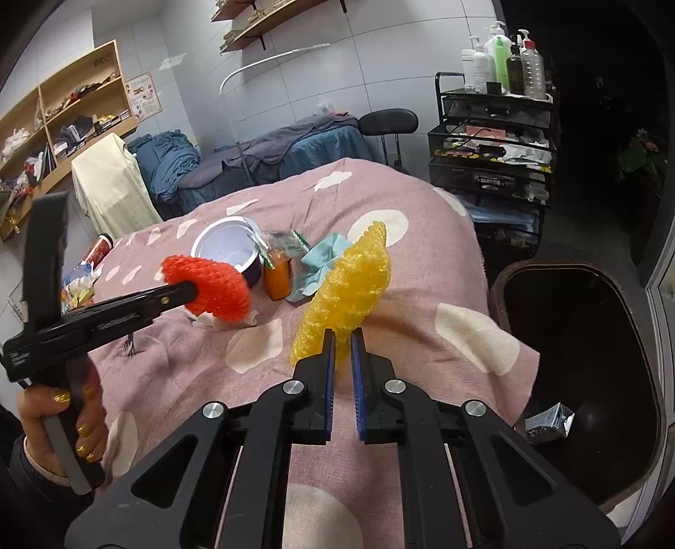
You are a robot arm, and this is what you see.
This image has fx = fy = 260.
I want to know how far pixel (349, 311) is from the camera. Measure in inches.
4.4

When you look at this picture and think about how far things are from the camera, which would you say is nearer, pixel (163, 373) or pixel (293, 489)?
pixel (293, 489)

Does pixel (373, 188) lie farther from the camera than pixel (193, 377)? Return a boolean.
true

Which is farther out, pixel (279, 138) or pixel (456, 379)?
pixel (279, 138)

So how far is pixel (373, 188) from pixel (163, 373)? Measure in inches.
13.1

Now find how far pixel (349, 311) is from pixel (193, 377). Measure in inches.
6.5

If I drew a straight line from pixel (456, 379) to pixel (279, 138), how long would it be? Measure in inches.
41.9

